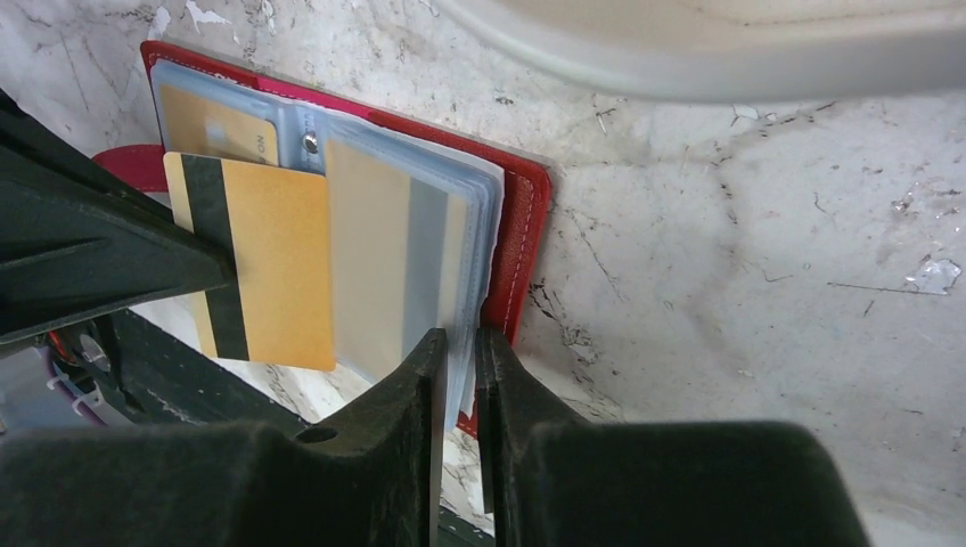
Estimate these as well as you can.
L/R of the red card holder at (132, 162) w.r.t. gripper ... left
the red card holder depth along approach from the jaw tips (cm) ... 8.2
